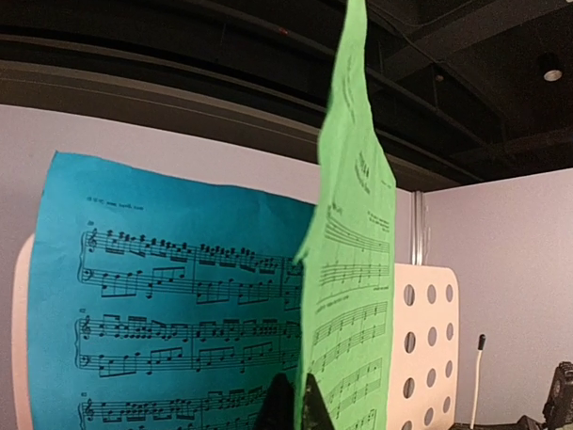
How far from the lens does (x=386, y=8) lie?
1.913 m

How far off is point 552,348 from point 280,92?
8.399 feet

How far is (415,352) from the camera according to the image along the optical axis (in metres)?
0.262

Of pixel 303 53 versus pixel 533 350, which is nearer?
pixel 533 350

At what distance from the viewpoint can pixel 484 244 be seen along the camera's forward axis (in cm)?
73.9

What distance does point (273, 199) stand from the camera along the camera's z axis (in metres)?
0.188

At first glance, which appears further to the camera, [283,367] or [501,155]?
[501,155]

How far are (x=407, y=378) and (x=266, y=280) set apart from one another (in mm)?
180

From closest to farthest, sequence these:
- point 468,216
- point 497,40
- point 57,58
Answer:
point 468,216
point 57,58
point 497,40

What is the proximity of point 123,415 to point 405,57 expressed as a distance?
2742 millimetres

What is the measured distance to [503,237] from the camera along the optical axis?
69.0cm

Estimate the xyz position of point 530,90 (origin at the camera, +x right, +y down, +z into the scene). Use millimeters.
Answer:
(2334, -1218, 2267)

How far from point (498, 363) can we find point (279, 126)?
278.1 centimetres

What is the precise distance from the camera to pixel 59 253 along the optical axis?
11.1 cm

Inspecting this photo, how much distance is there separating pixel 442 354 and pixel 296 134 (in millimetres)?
3045

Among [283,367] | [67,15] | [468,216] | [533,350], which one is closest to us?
[283,367]

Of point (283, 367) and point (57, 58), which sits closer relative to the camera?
point (283, 367)

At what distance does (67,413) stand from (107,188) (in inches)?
4.11

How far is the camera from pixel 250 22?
202.8 centimetres

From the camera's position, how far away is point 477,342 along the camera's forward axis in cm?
70.2

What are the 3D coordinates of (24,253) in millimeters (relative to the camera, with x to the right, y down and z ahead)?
(-115, 16, 106)

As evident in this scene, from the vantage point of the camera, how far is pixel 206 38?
219.4 cm

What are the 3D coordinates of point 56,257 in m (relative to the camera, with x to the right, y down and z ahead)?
(-0.098, 0.017, 0.110)
